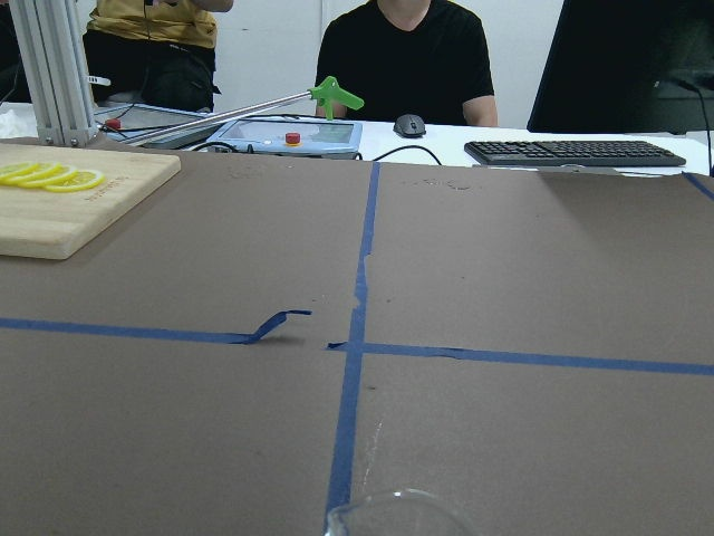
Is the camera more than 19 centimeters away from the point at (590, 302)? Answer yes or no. Yes
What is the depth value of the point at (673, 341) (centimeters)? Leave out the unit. 35.2
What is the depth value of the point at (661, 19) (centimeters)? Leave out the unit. 66.3
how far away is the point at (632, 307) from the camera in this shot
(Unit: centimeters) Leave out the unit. 38.7
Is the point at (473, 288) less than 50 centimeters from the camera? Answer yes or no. Yes
